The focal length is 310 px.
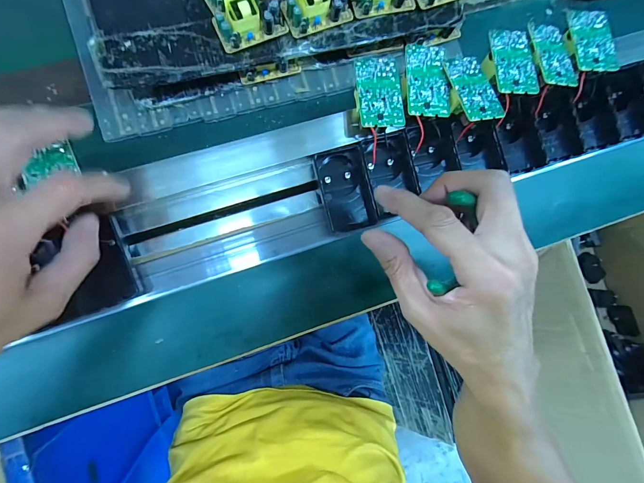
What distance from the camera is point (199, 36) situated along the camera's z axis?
0.29 m

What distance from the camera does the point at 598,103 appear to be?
0.32 m

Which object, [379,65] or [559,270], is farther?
[559,270]

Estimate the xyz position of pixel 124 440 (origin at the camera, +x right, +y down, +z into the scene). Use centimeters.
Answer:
(-31.9, 31.9, 48.3)

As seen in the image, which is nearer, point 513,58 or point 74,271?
point 74,271

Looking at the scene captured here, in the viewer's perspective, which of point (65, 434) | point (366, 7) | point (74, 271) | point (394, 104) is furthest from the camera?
point (65, 434)

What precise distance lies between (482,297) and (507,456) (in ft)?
0.59

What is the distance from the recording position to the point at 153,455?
55.1 centimetres

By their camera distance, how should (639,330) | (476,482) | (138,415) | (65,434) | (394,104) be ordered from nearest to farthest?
(394,104) < (476,482) < (65,434) < (138,415) < (639,330)

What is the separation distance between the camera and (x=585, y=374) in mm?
448

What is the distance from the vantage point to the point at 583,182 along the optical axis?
0.41m

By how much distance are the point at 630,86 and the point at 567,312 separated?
28.3cm

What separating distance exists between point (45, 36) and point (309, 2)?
317 millimetres

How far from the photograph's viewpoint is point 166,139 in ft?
1.04

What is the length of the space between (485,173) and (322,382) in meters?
0.35

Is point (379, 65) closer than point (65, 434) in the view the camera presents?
Yes

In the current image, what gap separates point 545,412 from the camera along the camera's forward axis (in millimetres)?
519

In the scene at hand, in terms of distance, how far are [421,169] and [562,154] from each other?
13.5 cm

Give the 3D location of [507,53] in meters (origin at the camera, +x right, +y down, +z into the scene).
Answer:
(0.164, -0.166, 0.284)

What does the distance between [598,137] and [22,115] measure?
1.551 ft

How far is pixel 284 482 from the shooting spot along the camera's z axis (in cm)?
32.3

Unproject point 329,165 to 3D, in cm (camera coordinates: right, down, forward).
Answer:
(0.6, -6.9, 28.3)

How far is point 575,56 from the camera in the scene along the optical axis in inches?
11.55
